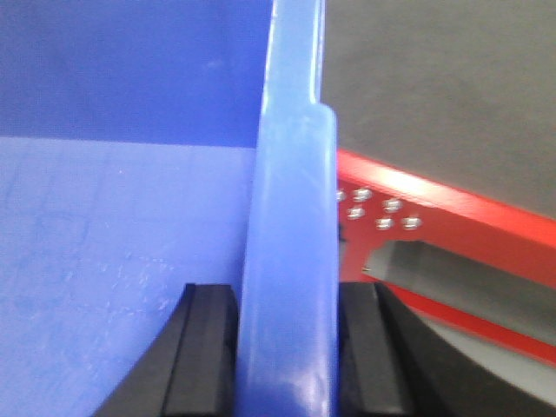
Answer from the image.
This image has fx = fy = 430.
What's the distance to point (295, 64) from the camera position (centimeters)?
12.6 centimeters
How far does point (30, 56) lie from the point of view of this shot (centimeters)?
24.7 centimeters
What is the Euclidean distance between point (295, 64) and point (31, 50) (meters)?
0.191 meters
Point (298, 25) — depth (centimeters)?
13.4 centimeters
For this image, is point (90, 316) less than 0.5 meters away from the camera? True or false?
true
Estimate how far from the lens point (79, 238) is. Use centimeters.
29.0 centimeters
